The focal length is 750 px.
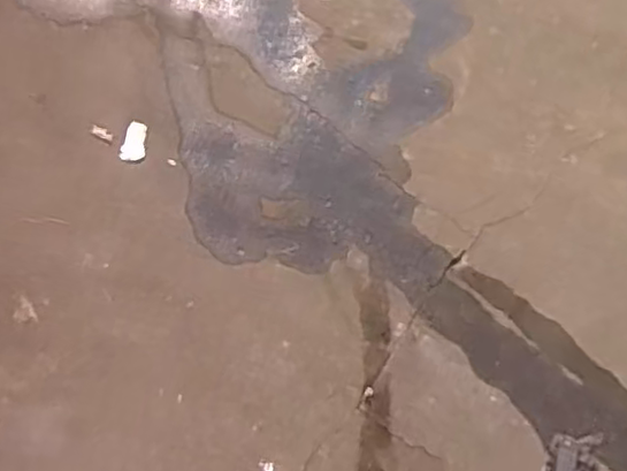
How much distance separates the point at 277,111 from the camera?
191.8 cm

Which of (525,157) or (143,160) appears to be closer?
(143,160)

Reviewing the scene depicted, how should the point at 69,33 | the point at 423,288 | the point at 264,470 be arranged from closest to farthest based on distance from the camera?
the point at 264,470, the point at 423,288, the point at 69,33

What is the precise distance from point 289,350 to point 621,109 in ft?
3.70

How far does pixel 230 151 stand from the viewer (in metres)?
1.84

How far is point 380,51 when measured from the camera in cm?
209.1

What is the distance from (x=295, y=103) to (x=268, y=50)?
0.18 m

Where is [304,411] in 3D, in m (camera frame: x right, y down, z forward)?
(-0.028, 0.378, 1.641)

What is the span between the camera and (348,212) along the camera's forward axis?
1837mm

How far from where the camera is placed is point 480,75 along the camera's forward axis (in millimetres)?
2084

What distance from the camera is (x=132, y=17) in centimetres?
202.0

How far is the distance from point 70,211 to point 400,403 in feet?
2.83

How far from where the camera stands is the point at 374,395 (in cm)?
167.4

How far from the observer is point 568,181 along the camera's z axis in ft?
6.48

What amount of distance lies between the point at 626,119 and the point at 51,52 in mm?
1523

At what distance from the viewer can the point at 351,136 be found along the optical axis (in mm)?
1926

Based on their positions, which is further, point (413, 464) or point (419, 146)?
point (419, 146)

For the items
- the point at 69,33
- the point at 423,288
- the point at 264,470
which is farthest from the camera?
the point at 69,33

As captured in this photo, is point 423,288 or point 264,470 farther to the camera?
point 423,288

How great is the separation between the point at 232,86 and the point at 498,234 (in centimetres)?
74.3

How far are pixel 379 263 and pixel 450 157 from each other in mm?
348

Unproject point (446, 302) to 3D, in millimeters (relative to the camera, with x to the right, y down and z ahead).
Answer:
(286, 149, 1762)

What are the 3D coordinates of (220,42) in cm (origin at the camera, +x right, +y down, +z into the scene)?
(-25.6, -51.9, 200.0)
